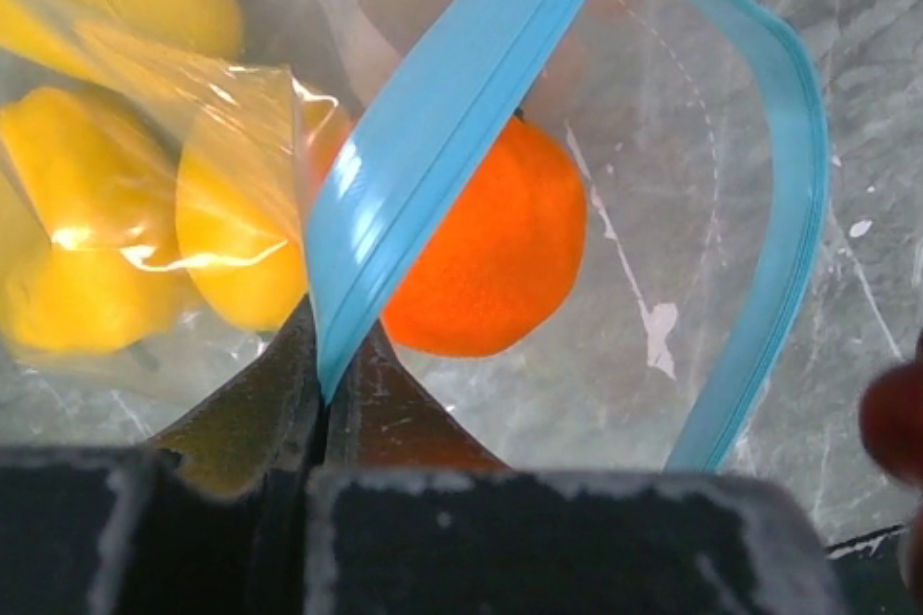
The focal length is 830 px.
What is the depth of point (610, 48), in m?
0.29
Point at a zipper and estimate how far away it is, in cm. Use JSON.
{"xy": [486, 50], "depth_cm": 9.6}
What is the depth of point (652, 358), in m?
0.33
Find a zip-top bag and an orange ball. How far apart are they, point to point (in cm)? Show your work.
Zip-top bag: at (140, 50), depth ≈ 27.2 cm
Orange ball: at (493, 251), depth ≈ 19.8 cm
Difference across the image ≈ 12.3 cm
Depth difference = 27.2 − 19.8 = 7.4 cm
Distance = √(difference across the image² + depth difference²) = √(12.3² + 7.4²) = 14.4 cm
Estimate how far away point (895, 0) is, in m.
0.28
